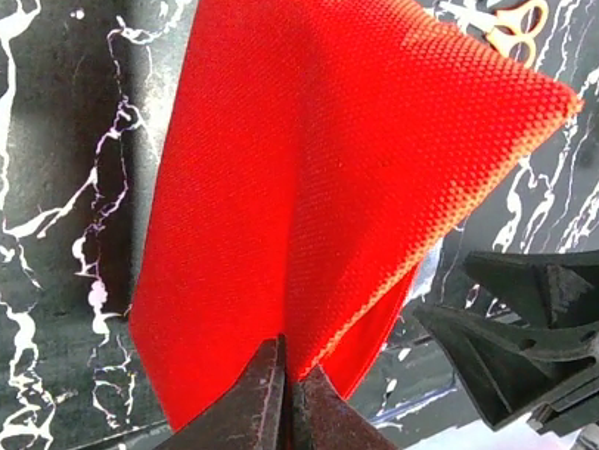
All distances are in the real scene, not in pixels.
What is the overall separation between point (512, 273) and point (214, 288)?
0.23 metres

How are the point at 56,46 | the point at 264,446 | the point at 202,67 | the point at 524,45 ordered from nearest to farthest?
the point at 264,446
the point at 202,67
the point at 56,46
the point at 524,45

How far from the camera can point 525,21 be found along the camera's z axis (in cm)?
35.0

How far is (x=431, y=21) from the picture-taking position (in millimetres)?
109

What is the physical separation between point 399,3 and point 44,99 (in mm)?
148

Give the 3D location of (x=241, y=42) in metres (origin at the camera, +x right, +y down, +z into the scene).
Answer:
(-0.014, -0.044, 0.144)

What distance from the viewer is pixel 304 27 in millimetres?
124

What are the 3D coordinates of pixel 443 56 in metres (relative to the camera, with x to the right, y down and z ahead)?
(0.024, -0.028, 0.101)

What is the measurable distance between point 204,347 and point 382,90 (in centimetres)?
10.0

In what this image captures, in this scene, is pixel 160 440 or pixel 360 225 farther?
pixel 160 440

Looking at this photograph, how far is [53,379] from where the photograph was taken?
26.3 cm

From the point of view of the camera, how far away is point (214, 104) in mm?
155

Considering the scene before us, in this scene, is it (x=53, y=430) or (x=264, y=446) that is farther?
(x=53, y=430)

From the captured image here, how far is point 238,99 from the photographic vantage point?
146 mm

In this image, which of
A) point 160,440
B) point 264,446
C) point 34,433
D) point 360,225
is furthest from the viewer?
point 160,440

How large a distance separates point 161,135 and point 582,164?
0.36 meters

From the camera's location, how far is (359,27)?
0.372 feet

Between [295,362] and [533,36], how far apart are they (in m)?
0.31

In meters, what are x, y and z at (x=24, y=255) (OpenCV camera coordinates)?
(-0.111, 0.013, 0.231)

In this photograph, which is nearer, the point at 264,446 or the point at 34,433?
the point at 264,446

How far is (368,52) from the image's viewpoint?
10.9 cm

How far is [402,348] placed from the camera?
0.43 m

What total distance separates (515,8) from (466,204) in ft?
0.95
